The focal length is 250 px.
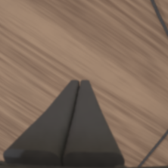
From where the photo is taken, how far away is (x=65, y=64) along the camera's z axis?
0.828 feet

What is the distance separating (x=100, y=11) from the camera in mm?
226

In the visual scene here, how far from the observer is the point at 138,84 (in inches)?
9.84

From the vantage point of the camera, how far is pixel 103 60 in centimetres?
24.5
